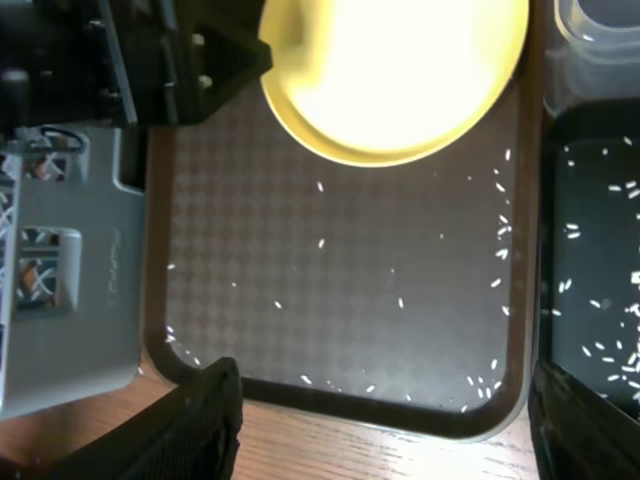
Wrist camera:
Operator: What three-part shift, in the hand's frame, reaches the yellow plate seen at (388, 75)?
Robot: Right: 0.4 centimetres, then up: 5.0 centimetres, then forward: 24.6 centimetres.
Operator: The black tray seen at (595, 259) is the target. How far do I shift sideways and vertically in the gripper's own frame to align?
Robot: Right: 12.7 centimetres, then down: 4.7 centimetres.
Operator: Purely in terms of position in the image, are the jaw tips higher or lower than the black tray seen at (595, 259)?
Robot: Lower.
